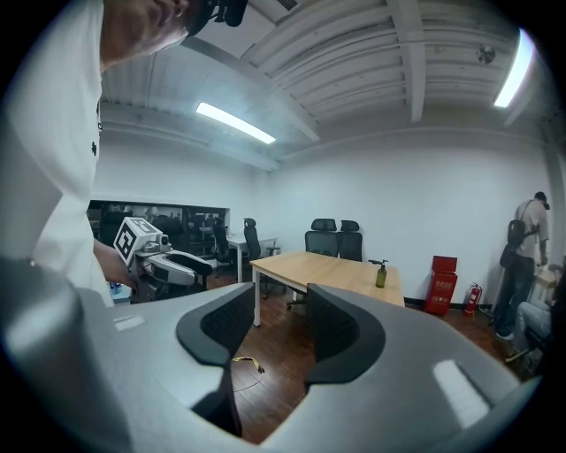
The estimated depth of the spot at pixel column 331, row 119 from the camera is 1.81 m.
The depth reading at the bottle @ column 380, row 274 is 0.66 m.
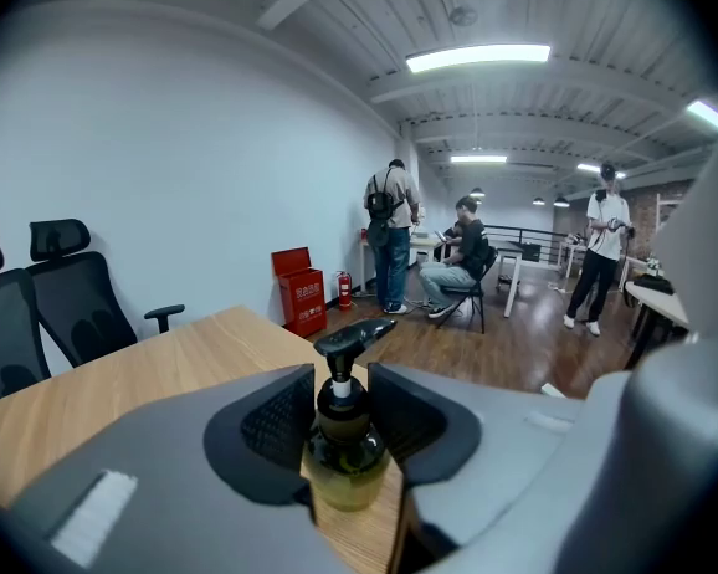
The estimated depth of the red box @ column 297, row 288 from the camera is 1.28 m.
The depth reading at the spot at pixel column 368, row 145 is 1.96 m.
